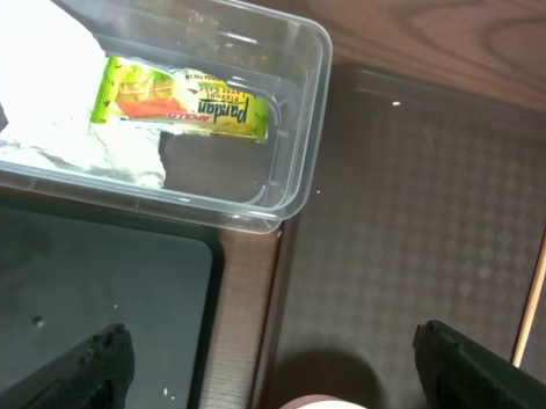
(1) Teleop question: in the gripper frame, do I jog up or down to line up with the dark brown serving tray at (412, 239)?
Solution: down
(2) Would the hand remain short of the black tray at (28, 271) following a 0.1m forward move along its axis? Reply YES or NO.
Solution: YES
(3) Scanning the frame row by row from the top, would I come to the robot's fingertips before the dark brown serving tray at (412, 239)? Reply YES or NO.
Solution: NO
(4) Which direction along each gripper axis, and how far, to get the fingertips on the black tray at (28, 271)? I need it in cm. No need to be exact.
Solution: left by 19cm, down by 10cm and forward by 17cm
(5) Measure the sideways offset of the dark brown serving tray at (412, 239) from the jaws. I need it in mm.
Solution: right by 127mm
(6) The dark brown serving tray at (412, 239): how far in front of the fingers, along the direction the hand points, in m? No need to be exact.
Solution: 0.22m
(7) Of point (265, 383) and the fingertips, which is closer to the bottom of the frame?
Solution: point (265, 383)
